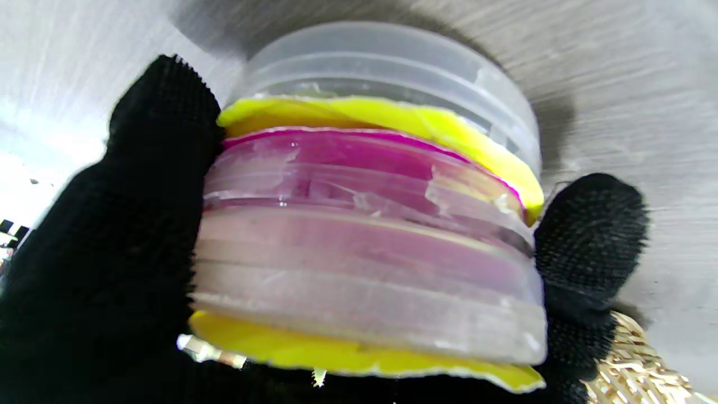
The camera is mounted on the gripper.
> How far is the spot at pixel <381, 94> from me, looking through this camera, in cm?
Around 6.0 cm.
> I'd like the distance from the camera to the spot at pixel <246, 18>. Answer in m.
Around 0.070 m.
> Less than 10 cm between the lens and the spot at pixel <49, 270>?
Yes.
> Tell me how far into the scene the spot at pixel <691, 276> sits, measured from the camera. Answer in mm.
Around 123 mm.
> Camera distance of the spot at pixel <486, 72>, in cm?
Around 6.2 cm.
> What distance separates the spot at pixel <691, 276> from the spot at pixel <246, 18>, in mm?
Around 186 mm.
